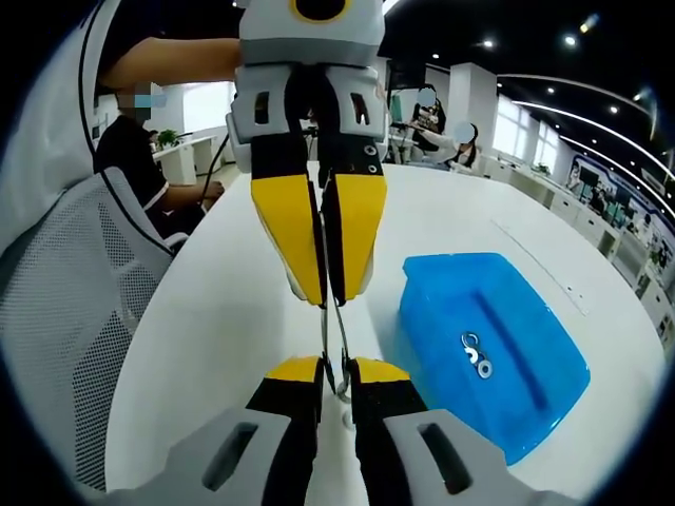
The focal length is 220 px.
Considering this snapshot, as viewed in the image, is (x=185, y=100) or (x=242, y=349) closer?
(x=242, y=349)

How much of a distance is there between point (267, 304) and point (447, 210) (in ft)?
1.267

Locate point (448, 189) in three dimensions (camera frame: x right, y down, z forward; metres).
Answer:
(0.305, -0.193, 0.552)

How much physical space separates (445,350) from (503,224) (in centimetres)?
42.9

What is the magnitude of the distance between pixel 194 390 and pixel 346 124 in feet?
0.623

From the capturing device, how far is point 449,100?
3.196 m

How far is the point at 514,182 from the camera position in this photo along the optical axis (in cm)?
216.9

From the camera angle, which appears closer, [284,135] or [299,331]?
[284,135]

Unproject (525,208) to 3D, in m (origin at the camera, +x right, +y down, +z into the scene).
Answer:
(0.625, -0.168, 0.543)

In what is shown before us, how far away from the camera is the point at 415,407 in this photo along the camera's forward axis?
0.196 feet

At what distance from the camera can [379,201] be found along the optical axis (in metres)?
0.080

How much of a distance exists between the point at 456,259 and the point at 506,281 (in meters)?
0.067

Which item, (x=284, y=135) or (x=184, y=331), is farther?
(x=184, y=331)

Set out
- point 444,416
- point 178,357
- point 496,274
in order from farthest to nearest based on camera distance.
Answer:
1. point 496,274
2. point 178,357
3. point 444,416

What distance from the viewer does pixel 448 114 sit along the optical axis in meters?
3.356

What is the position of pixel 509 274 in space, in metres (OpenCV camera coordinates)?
(0.168, 0.016, 0.173)

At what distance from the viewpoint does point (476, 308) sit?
0.195 meters

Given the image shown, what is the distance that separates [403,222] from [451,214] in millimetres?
135

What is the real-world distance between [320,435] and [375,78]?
216mm

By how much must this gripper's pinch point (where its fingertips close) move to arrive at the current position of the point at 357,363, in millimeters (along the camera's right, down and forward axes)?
(4, -12, -28)

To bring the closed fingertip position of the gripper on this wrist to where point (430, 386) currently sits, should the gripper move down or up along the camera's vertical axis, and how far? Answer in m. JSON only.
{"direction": "down", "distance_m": 0.031}

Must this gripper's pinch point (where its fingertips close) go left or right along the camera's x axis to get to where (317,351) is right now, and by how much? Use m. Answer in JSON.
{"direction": "left", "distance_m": 0.021}

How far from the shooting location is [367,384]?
0.080 meters

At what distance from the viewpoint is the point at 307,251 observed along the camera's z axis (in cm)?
7.4

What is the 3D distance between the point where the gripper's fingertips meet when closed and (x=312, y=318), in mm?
65

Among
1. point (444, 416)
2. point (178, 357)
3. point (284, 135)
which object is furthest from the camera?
point (178, 357)

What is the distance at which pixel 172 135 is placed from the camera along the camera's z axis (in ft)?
7.685
